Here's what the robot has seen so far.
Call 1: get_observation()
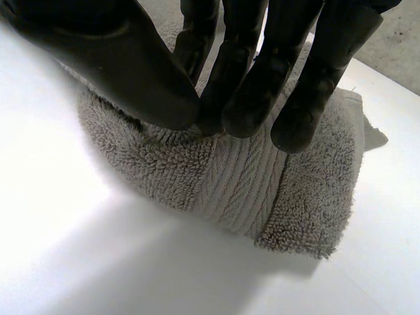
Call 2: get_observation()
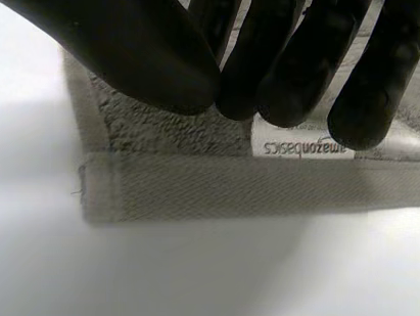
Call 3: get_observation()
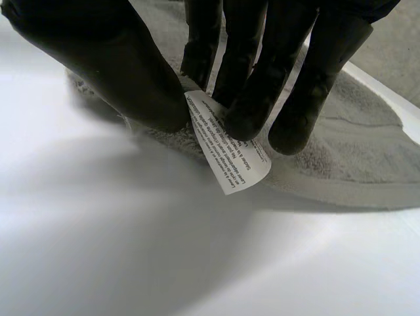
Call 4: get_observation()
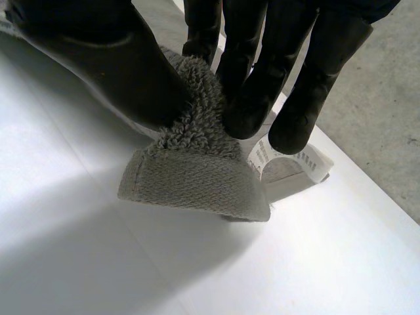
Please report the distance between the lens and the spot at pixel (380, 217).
41.3 centimetres

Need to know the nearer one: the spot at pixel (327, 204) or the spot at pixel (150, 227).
the spot at pixel (150, 227)

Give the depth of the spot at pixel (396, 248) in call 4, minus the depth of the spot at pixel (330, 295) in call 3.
23.8 centimetres

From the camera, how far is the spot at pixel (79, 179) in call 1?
15.9 centimetres

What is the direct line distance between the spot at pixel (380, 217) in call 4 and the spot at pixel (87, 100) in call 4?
45.2 centimetres

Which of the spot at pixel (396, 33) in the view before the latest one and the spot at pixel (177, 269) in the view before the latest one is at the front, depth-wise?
the spot at pixel (177, 269) in the view before the latest one

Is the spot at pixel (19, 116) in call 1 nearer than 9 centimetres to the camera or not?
no

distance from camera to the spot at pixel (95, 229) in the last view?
14.2 centimetres

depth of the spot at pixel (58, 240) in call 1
13.4 centimetres

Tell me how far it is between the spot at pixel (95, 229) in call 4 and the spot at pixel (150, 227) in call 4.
3.3 centimetres

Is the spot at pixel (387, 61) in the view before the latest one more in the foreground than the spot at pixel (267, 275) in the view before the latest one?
no

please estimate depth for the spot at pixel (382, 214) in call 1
22.4 centimetres

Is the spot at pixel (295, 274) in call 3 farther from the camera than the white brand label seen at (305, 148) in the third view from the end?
no

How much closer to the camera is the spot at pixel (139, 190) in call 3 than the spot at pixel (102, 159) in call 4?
4.4 centimetres

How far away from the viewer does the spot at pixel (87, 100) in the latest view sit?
20.1 centimetres

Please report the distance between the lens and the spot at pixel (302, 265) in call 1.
16.4 centimetres

